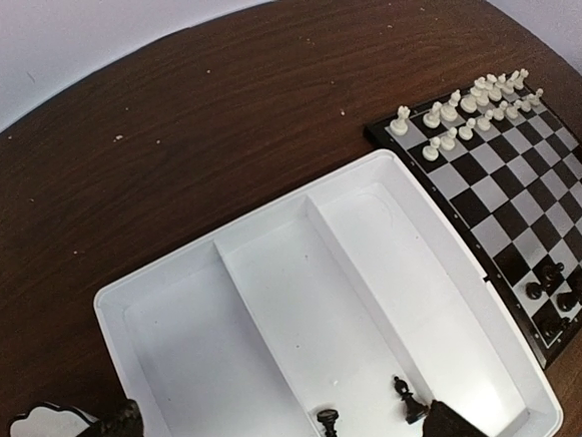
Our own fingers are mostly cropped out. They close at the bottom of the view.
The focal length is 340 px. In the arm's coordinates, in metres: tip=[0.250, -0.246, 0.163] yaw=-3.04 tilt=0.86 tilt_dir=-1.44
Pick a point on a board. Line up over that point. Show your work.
Board: pixel (513, 187)
Going straight down, the gripper lands at: (289, 410)
Gap right in the image ≈ 0.225 m
Gap up in the image ≈ 0.184 m
Image right, in the arm's axes = (cos(yaw), sin(yaw)) = (cos(-3.04), sin(-3.04)) = (-0.995, -0.101)
Image up, in the arm's axes = (-sin(yaw), cos(yaw)) = (0.101, -0.995)
Move = gap right × image right + gap up × image up = 0.225 × (-0.995, -0.101) + 0.184 × (0.101, -0.995) = (-0.205, -0.206) m
Goal = tip + move = (0.250, -0.246) + (-0.205, -0.206) = (0.045, -0.452) m
Distance to move = √((-0.205)² + (-0.206)²) = 0.291 m
Already lined up (within 0.02 m)? 0.291 ≥ 0.02, so no
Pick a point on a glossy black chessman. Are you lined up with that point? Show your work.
Glossy black chessman: pixel (328, 416)
Going straight down, the gripper lands at: (289, 410)
Gap right in the image ≈ 0.027 m
Gap up in the image ≈ -0.005 m
Image right, in the arm's axes = (cos(yaw), sin(yaw)) = (cos(-3.04), sin(-3.04)) = (-0.995, -0.101)
Image up, in the arm's axes = (-sin(yaw), cos(yaw)) = (0.101, -0.995)
Move = gap right × image right + gap up × image up = 0.027 × (-0.995, -0.101) + (-0.005) × (0.101, -0.995) = (-0.027, 0.002) m
Goal = tip + move = (0.250, -0.246) + (-0.027, 0.002) = (0.223, -0.244) m
Distance to move = √((-0.027)² + 0.002²) = 0.027 m
Lined up (within 0.02 m)? 0.027 ≥ 0.02, so no
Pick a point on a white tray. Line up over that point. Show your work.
White tray: pixel (289, 315)
Going straight down, the gripper lands at: (289, 410)
Gap right in the image ≈ 0.000 m
Gap up in the image ≈ 0.072 m
Image right, in the arm's axes = (cos(yaw), sin(yaw)) = (cos(-3.04), sin(-3.04)) = (-0.995, -0.101)
Image up, in the arm's axes = (-sin(yaw), cos(yaw)) = (0.101, -0.995)
Move = gap right × image right + gap up × image up = 0.000 × (-0.995, -0.101) + 0.072 × (0.101, -0.995) = (0.007, -0.072) m
Goal = tip + move = (0.250, -0.246) + (0.007, -0.072) = (0.257, -0.318) m
Distance to move = √(0.007² + (-0.072)²) = 0.072 m
Already lined up (within 0.02 m)? 0.072 ≥ 0.02, so no
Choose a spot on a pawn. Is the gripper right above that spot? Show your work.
Pawn: pixel (433, 117)
Going straight down, the gripper lands at: (289, 410)
Gap right in the image ≈ 0.147 m
Gap up in the image ≈ 0.258 m
Image right, in the arm's axes = (cos(yaw), sin(yaw)) = (cos(-3.04), sin(-3.04)) = (-0.995, -0.101)
Image up, in the arm's axes = (-sin(yaw), cos(yaw)) = (0.101, -0.995)
Move = gap right × image right + gap up × image up = 0.147 × (-0.995, -0.101) + 0.258 × (0.101, -0.995) = (-0.120, -0.272) m
Goal = tip + move = (0.250, -0.246) + (-0.120, -0.272) = (0.130, -0.518) m
Distance to move = √((-0.120)² + (-0.272)²) = 0.297 m
Lined up (within 0.02 m)? 0.297 ≥ 0.02, so no
